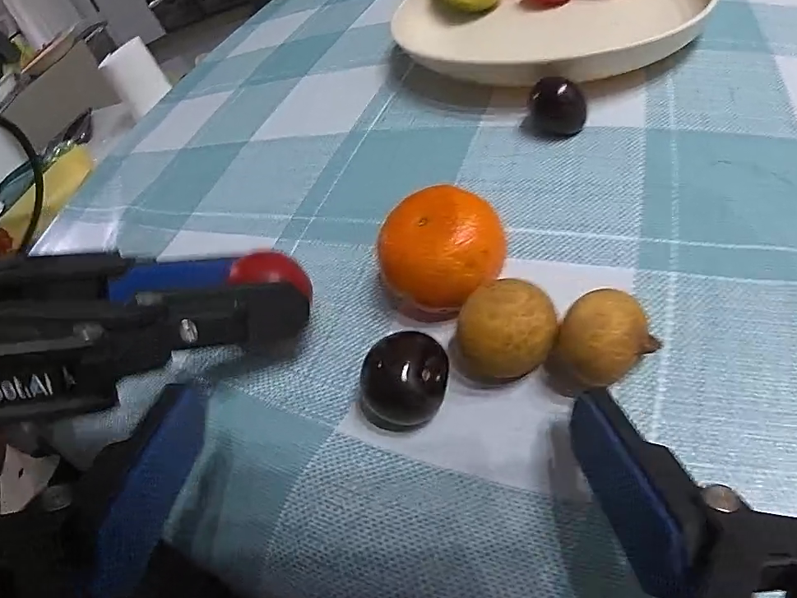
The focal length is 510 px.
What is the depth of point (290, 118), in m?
0.299
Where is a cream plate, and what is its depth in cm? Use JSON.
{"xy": [598, 34], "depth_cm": 23.7}
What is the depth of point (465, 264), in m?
0.141
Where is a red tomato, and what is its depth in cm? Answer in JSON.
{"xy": [264, 265], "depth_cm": 15.9}
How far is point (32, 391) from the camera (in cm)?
8.3
